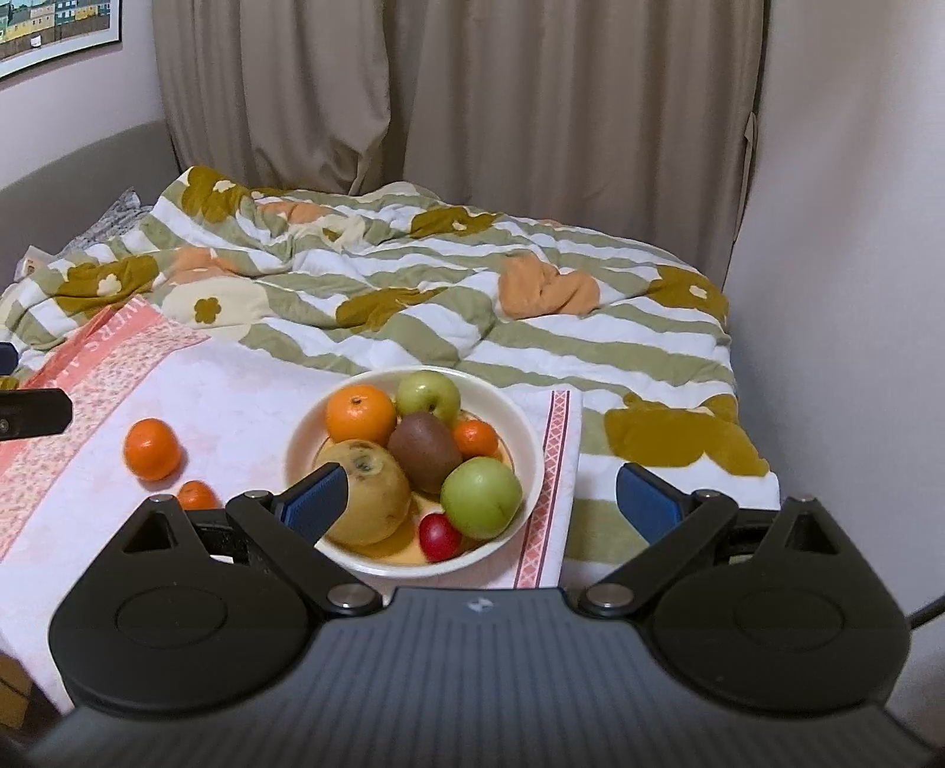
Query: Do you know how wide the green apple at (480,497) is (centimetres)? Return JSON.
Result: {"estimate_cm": 4.9}
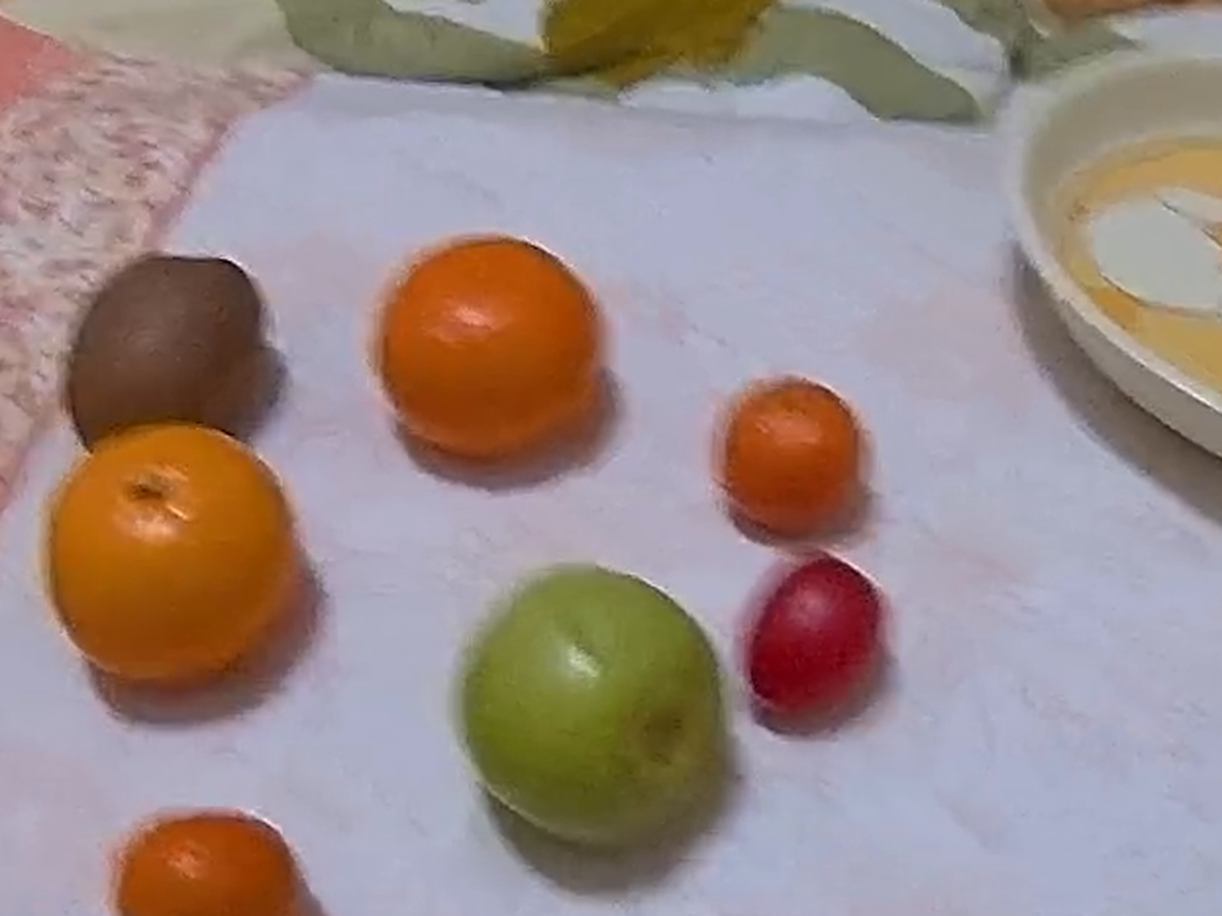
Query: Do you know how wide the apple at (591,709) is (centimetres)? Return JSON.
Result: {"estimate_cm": 5.1}
